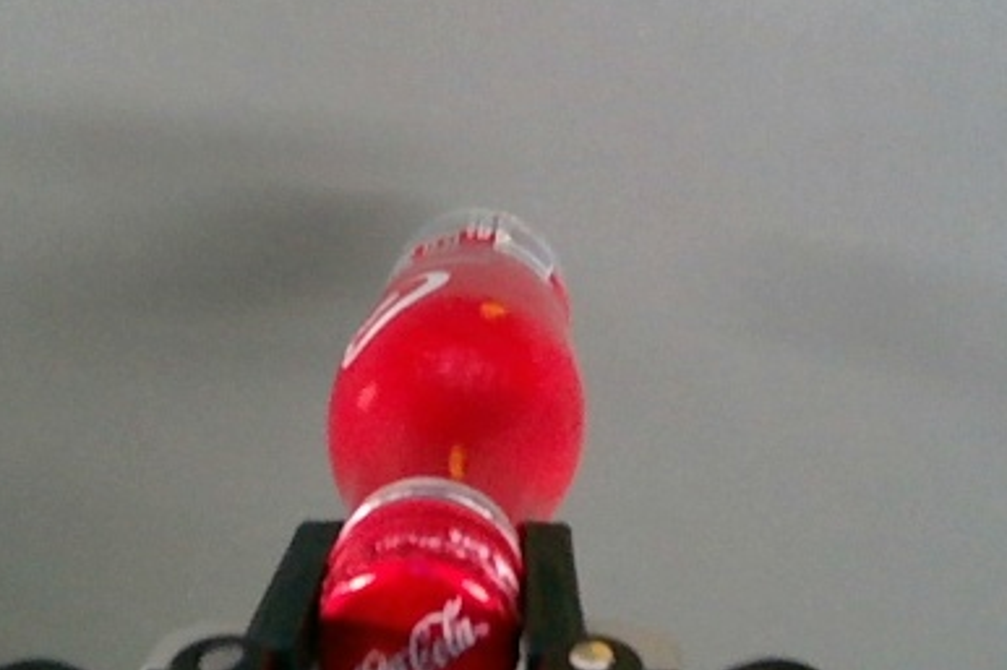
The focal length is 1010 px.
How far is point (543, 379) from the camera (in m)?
0.176
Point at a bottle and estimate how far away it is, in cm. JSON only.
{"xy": [455, 423], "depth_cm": 16.4}
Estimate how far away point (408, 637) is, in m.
0.118
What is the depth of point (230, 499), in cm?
54.1
